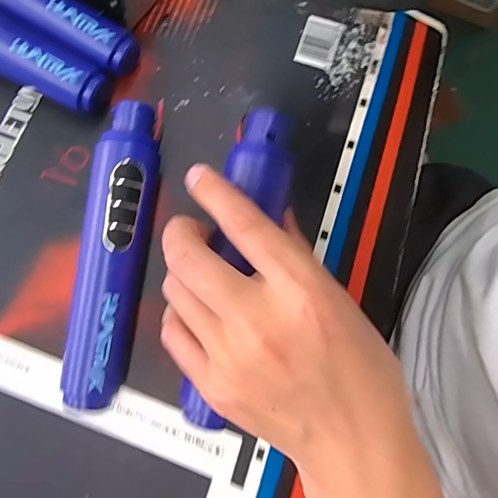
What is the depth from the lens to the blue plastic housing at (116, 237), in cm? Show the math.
Edges: (137, 100), (90, 409)
Physical span across the line of sight ≈ 18.4 cm
Span in pixels = √((137 - 90)² + (409 - 100)²) = 313 px
Focal length ≈ 420 px
Distance = focal length × physical span / span in pixels = 420 × 18.4 / 313 = 24.7 cm
